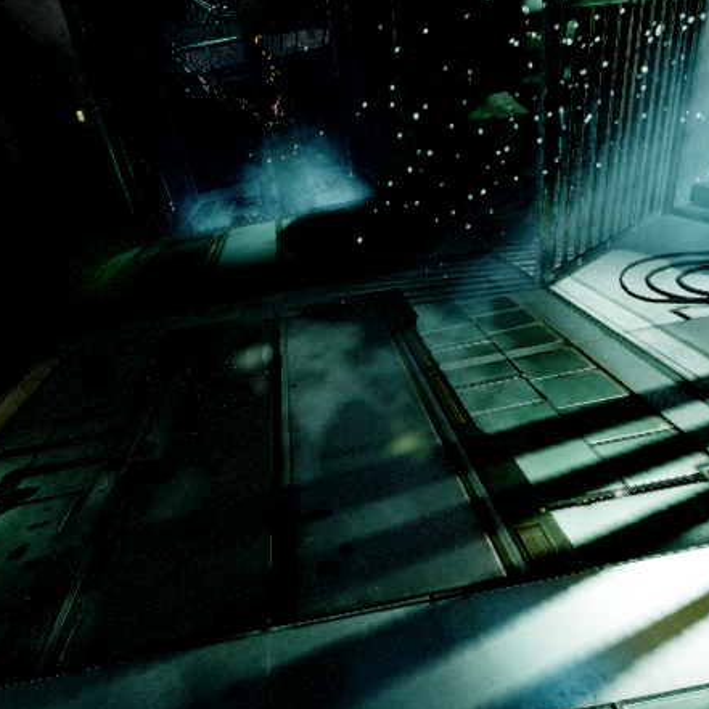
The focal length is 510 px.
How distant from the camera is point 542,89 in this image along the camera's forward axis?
2.98m

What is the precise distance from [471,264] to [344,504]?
2.75 metres

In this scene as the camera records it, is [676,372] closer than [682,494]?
No

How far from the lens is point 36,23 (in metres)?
6.22

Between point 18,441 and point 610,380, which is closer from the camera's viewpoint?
point 610,380

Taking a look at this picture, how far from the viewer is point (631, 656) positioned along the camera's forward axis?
1194 mm

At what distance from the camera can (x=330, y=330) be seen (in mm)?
3313

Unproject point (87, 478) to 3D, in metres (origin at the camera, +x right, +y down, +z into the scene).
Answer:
(-1.20, 0.56, 2.22)

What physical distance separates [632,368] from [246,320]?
2.46 m

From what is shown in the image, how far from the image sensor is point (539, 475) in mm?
1824

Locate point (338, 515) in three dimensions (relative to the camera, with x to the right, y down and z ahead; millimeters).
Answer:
(-57, 573, 1767)

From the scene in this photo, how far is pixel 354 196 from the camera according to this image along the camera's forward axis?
834cm

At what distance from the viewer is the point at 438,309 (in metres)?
3.38

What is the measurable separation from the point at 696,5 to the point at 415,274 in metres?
2.58

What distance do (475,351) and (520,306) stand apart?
64cm

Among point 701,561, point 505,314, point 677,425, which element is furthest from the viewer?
point 505,314

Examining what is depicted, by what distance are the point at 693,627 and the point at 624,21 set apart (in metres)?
4.20

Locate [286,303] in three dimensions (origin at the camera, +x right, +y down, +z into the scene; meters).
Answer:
(-0.52, -0.37, 3.97)

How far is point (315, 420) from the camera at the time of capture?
236cm

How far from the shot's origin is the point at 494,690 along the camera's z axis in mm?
1162

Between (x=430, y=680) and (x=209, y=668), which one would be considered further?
(x=209, y=668)

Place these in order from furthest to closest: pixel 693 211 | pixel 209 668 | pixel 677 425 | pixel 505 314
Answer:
pixel 693 211 → pixel 505 314 → pixel 677 425 → pixel 209 668

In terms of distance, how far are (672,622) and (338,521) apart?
0.99 meters
